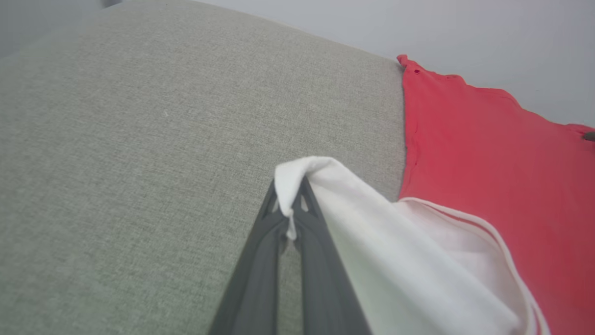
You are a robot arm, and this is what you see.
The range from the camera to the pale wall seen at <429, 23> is 46.7 centimeters.
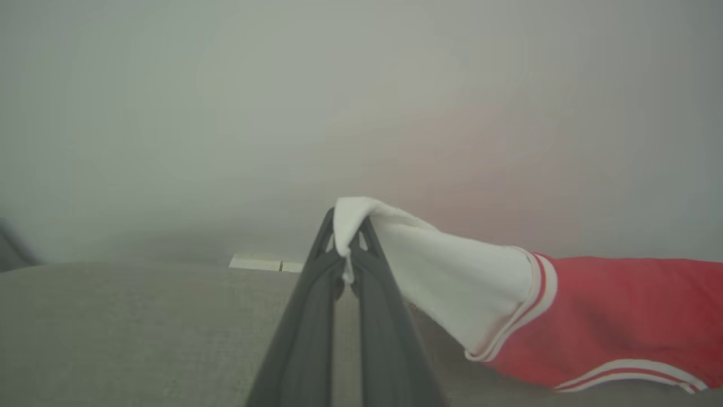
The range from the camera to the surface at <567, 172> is 38.7 centimeters.
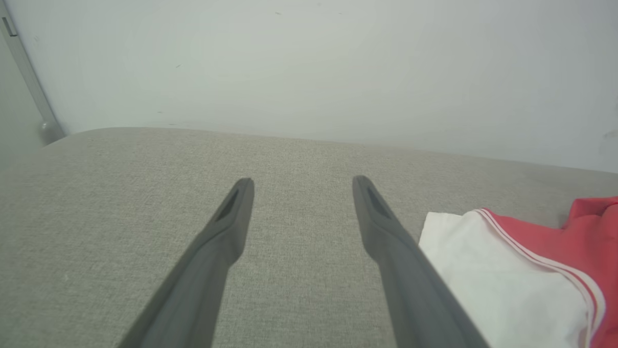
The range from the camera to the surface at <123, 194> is 25.3 centimeters.
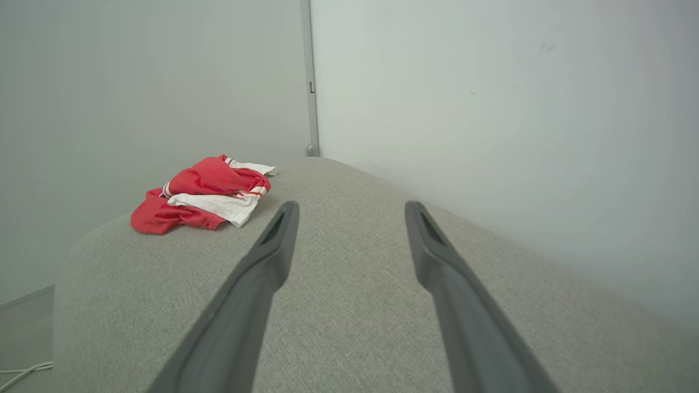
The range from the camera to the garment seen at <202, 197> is 39.4 centimeters.
